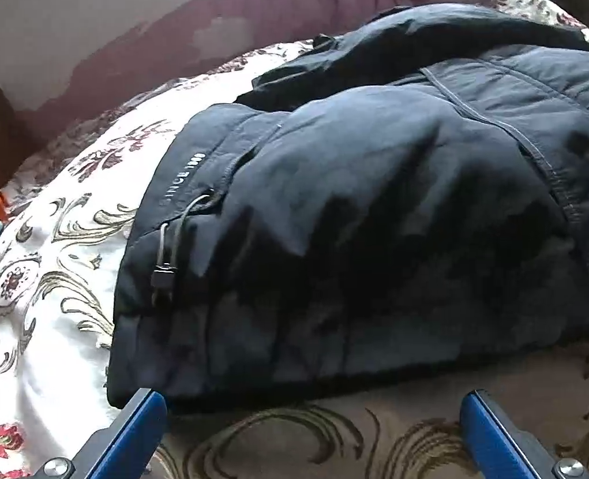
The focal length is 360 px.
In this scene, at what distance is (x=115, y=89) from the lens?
1300mm

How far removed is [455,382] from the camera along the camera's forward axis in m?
0.116

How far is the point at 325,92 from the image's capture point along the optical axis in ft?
1.158

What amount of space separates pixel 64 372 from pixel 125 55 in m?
1.481

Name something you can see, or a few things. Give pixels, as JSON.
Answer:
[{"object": "large dark padded jacket", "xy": [423, 212]}]

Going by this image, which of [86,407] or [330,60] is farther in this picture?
[330,60]

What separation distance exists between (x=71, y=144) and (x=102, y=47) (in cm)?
45.8

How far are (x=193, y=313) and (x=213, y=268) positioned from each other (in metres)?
0.020

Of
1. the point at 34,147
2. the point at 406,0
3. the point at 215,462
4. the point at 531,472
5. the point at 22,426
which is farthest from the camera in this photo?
the point at 34,147

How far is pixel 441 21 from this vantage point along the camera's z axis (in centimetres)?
27.4

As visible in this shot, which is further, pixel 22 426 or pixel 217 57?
pixel 217 57

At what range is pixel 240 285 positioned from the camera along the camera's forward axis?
0.431 feet

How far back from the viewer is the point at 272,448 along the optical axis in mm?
118

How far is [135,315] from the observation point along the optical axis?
0.142 metres

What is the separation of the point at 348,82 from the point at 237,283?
0.284m

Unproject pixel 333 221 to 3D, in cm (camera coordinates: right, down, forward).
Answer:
(1.3, -0.6, 12.2)

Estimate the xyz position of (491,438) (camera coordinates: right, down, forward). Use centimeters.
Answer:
(5.6, 5.4, 7.8)

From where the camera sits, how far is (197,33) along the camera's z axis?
1.228 meters
